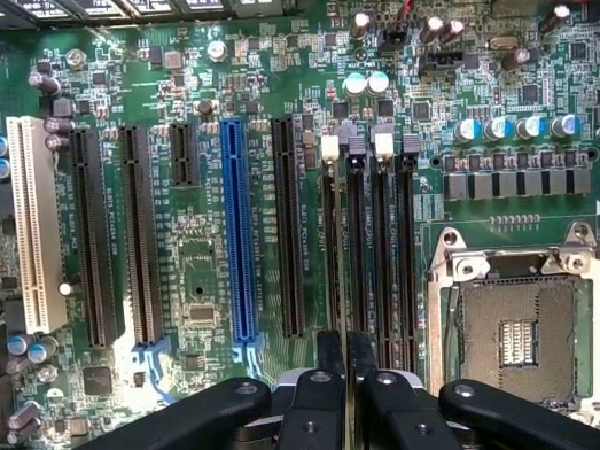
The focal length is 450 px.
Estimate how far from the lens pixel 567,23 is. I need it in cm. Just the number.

18.5

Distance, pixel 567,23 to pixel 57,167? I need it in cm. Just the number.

22.3

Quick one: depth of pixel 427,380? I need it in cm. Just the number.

19.5

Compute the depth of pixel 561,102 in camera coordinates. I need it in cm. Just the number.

18.7

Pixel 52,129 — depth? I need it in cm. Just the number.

18.0

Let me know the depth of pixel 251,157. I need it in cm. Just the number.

19.1

